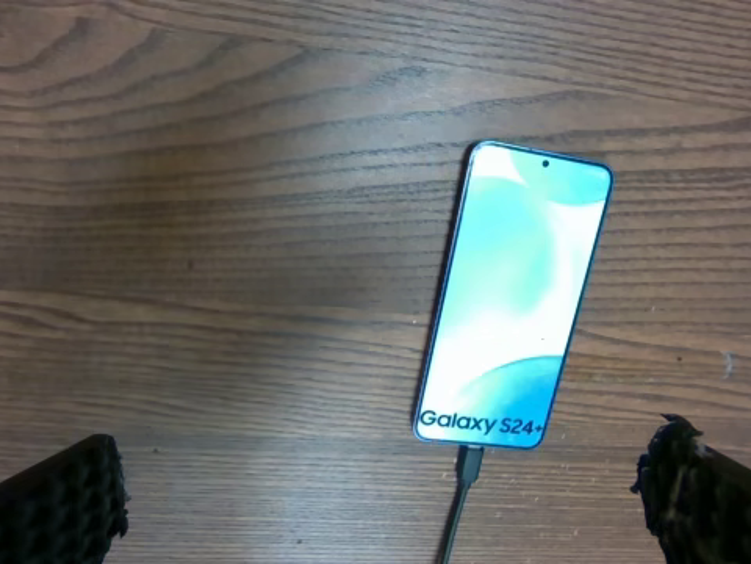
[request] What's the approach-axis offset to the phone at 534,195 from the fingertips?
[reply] 6.7 in
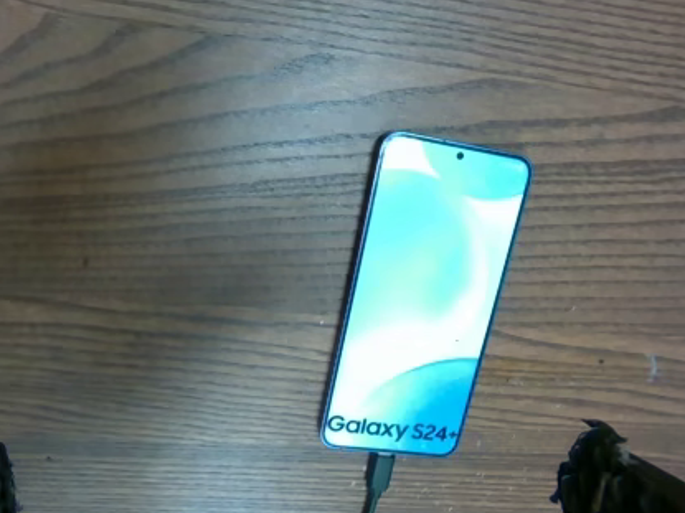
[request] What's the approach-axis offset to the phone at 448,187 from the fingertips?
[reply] 6.7 in
